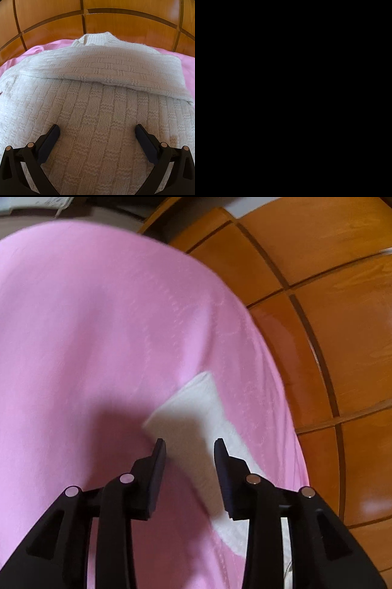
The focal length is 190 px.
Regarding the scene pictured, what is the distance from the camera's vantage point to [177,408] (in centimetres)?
14.8

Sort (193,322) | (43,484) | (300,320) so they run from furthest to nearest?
1. (300,320)
2. (193,322)
3. (43,484)

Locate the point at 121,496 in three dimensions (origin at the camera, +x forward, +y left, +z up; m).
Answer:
(0.061, 0.029, -0.041)

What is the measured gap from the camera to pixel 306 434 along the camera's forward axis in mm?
458

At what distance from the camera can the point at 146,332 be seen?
0.144 meters

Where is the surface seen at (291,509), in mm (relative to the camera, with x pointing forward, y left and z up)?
(62, -43, -50)

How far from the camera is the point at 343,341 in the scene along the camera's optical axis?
0.362 m

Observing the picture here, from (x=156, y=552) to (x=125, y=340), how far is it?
0.157 metres

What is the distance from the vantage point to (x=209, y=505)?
0.464ft

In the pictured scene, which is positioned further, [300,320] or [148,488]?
[300,320]

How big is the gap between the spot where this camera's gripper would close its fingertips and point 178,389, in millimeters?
50

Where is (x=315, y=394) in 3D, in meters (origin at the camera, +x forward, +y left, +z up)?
(0.435, -0.329, -0.002)

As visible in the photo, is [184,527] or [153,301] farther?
[153,301]

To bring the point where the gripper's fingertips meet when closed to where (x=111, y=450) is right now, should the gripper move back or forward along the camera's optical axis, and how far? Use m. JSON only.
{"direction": "back", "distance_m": 0.029}

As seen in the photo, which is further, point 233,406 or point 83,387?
point 233,406

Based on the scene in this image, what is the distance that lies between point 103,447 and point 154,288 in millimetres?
155

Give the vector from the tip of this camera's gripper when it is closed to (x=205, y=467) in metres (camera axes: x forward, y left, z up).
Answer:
(0.022, -0.014, -0.026)

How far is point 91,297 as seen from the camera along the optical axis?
0.110 metres

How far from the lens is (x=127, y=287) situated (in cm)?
13.8

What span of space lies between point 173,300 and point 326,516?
215mm

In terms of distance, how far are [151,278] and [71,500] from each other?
0.658ft

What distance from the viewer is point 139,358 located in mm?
133

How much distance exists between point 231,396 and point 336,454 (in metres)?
0.432

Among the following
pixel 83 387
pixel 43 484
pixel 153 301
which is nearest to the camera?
pixel 43 484

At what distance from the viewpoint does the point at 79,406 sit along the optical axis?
0.093m

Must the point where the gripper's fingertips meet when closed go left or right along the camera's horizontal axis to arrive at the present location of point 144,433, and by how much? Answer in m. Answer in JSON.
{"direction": "left", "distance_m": 0.030}

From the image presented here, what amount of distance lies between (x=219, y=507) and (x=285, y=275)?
1.950 ft
